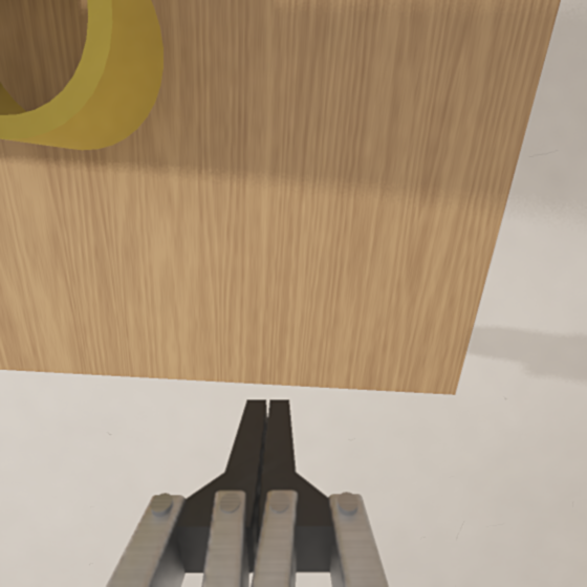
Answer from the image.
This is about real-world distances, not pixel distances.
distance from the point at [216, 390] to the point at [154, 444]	0.06 m
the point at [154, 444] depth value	0.23 m
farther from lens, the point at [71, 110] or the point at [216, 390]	the point at [216, 390]
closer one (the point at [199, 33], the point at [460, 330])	the point at [199, 33]
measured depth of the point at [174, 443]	0.23 m
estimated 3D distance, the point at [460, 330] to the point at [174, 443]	0.21 m
